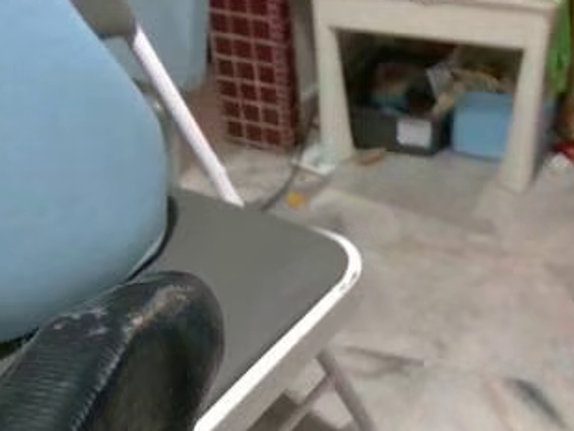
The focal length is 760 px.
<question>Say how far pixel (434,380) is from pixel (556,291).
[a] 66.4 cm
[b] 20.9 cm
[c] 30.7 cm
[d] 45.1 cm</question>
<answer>c</answer>
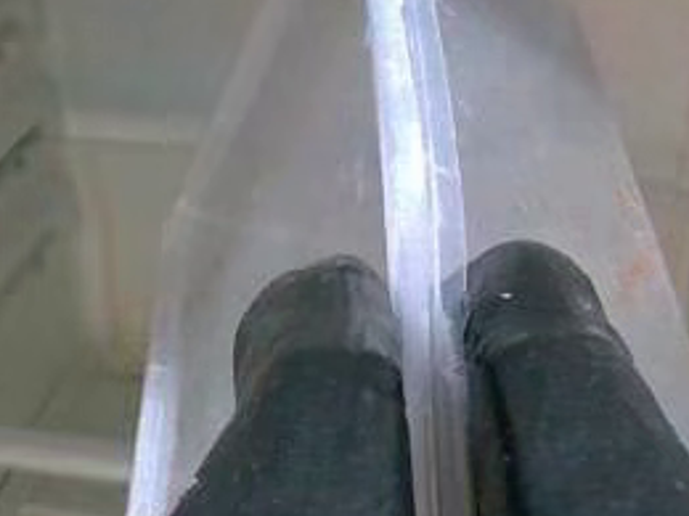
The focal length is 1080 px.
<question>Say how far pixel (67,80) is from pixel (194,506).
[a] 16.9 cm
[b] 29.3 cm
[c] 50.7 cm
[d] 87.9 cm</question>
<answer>c</answer>
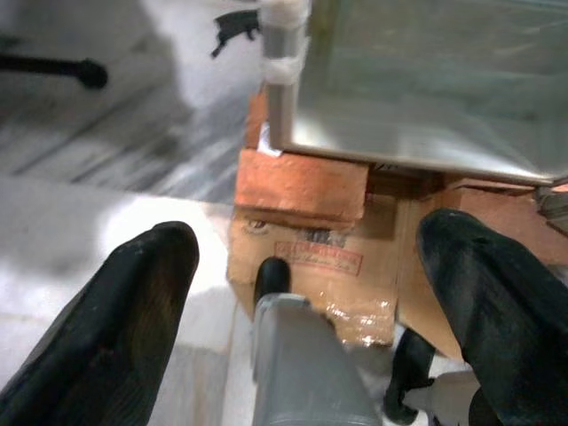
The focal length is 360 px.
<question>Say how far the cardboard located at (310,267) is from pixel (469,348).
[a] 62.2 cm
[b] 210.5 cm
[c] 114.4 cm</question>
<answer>a</answer>
